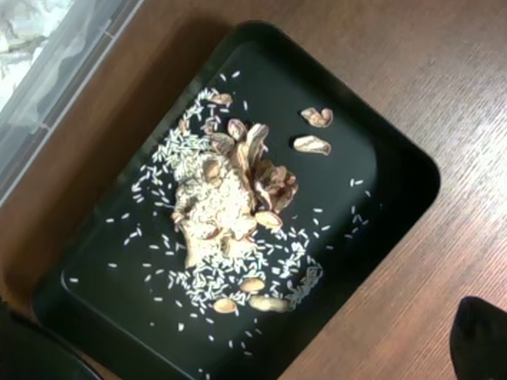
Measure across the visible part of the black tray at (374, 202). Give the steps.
Real size ≈ 27.6 cm
Opposite edges: (115, 373), (352, 93)
Size in pixels = √((352 - 115)² + (373 - 93)²) = 367 px
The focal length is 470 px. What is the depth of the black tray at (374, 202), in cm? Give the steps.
Distance from the camera = focal length × real size / size in pixels = 470 × 27.6 / 367 = 35.3 cm
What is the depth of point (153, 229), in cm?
36.8
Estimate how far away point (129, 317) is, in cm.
38.0
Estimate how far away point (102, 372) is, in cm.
38.4
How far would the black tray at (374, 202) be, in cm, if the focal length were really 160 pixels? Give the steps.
Distance from the camera = focal length × real size / size in pixels = 160 × 27.6 / 367 = 12.0 cm
